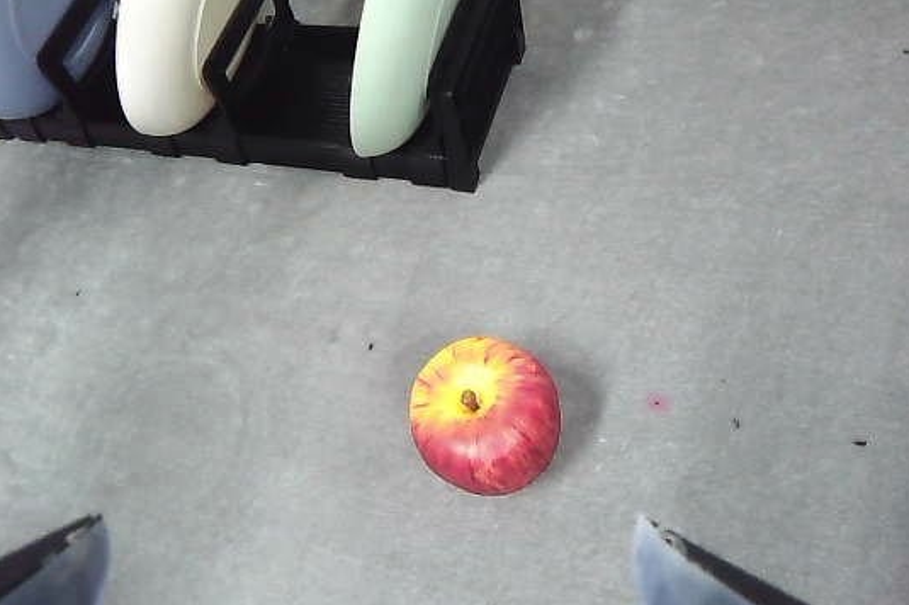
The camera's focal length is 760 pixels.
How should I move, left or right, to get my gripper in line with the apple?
Right
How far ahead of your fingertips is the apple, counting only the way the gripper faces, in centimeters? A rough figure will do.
21 cm
